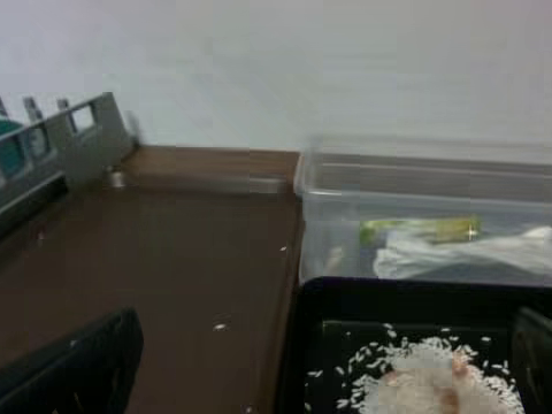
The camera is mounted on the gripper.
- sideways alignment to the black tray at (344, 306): 1.9 cm to the right
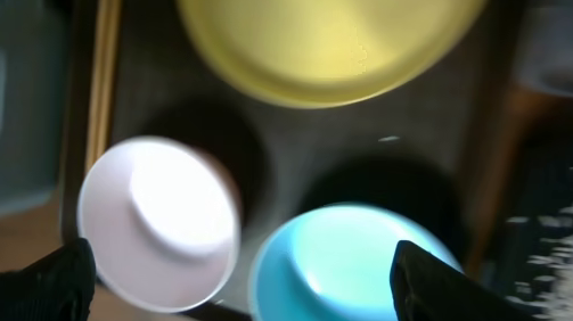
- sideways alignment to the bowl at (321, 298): 5.9 cm to the right
